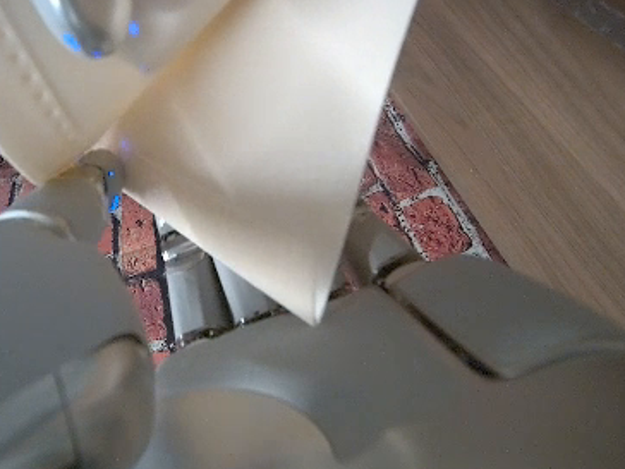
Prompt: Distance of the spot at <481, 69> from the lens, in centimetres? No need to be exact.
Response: About 47 cm.

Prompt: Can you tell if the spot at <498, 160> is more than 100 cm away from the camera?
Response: Nope.

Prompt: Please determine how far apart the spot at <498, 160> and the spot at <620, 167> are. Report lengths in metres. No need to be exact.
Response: About 0.13 m.

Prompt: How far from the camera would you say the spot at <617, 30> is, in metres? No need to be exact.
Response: About 0.34 m.

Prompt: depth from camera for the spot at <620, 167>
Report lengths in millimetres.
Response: About 372 mm.

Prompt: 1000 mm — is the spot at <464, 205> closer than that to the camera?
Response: Yep.

